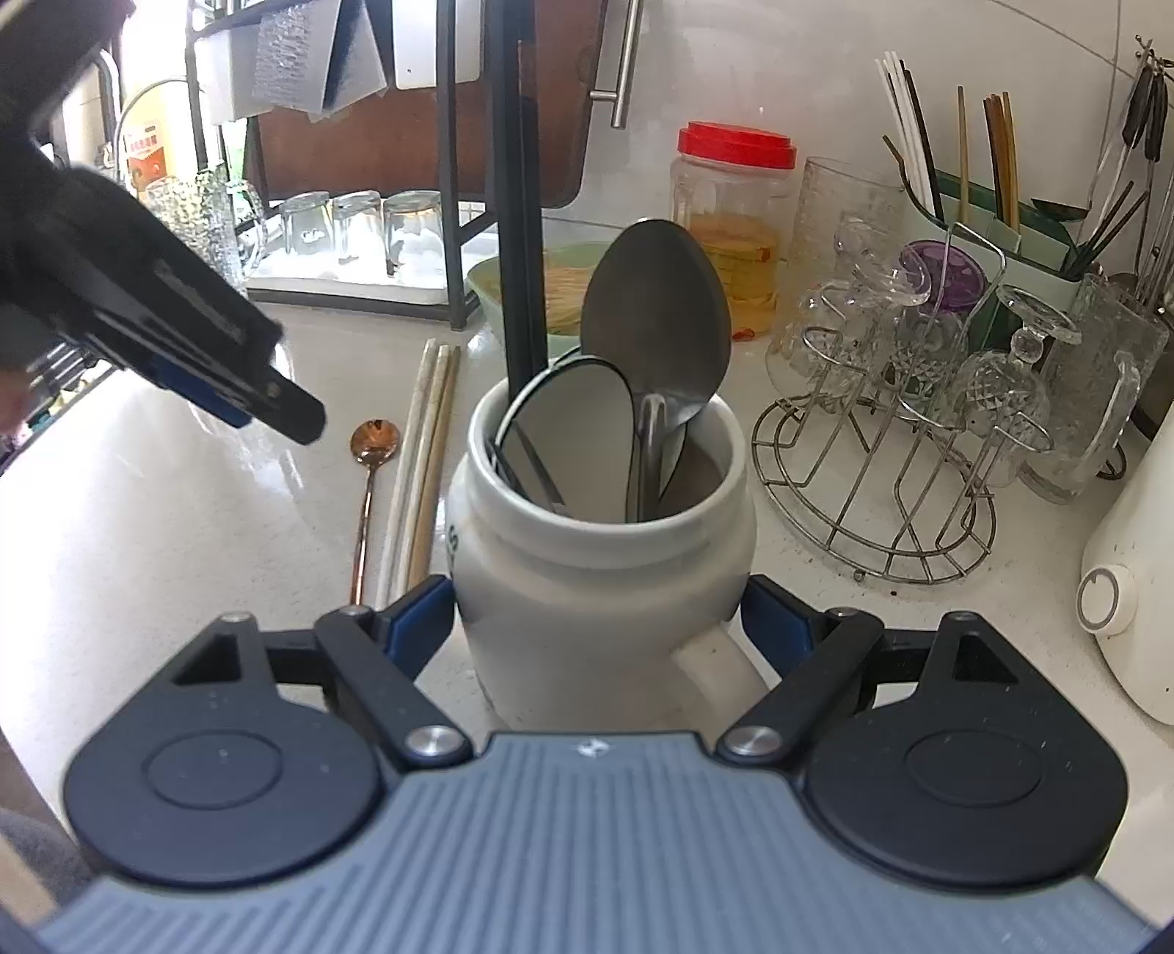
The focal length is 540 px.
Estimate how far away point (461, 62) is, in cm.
31.8
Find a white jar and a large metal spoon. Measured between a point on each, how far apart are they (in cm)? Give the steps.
White jar: at (596, 627), depth: about 9.9 cm
Large metal spoon: at (654, 306), depth: about 11.3 cm
Gap in the image plane: about 6.5 cm
Depth gap = 11.3 - 9.9 = 1.4 cm
Total distance = sqrt(gap in the image plane^2 + depth gap^2) = sqrt(6.5^2 + 1.4^2) = 6.6 cm
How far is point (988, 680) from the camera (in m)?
0.067
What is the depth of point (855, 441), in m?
0.330
